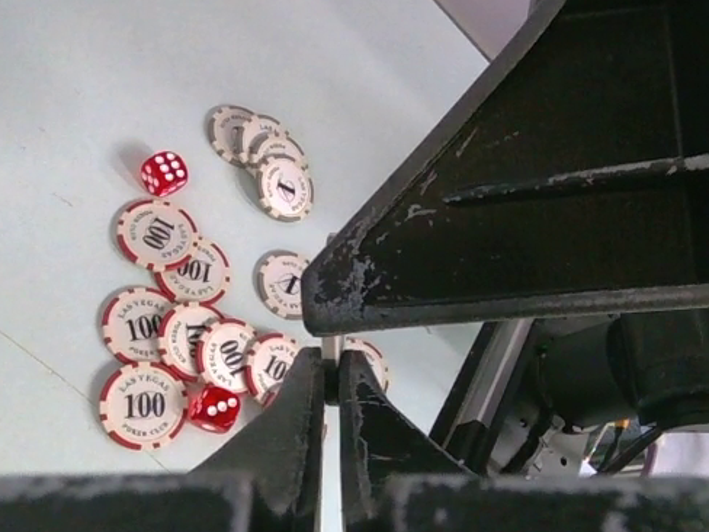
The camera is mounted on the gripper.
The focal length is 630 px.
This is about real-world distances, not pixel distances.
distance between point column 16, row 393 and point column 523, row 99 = 23.7 centimetres
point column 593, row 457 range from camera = 43.0 centimetres
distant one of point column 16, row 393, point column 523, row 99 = point column 16, row 393
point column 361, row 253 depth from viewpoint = 12.2 centimetres
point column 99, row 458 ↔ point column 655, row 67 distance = 25.2 centimetres
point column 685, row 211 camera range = 11.2 centimetres
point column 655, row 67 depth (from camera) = 11.7 centimetres
